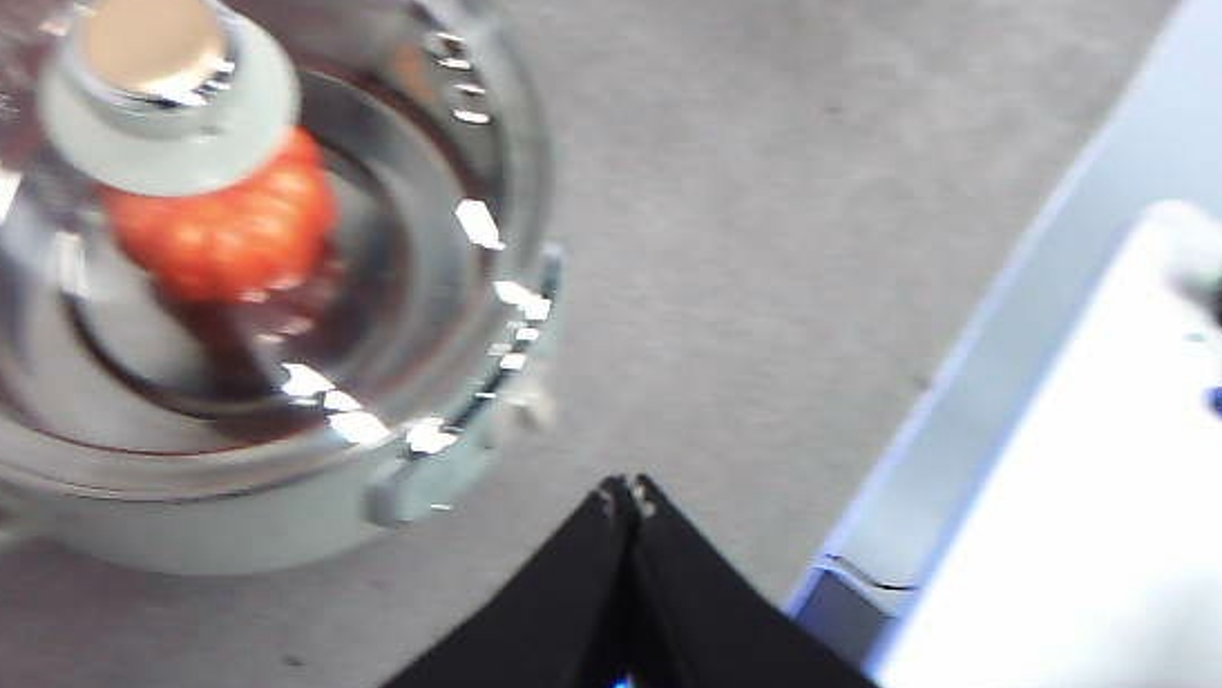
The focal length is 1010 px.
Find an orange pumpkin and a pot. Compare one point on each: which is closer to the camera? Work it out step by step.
Orange pumpkin: pixel (233, 231), depth ≈ 37.5 cm
Pot: pixel (255, 508), depth ≈ 31.6 cm
Comparison: 31.6 < 37.5
Answer: pot
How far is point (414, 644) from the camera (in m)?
0.43
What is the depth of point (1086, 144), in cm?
59.6
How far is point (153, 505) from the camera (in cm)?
30.3
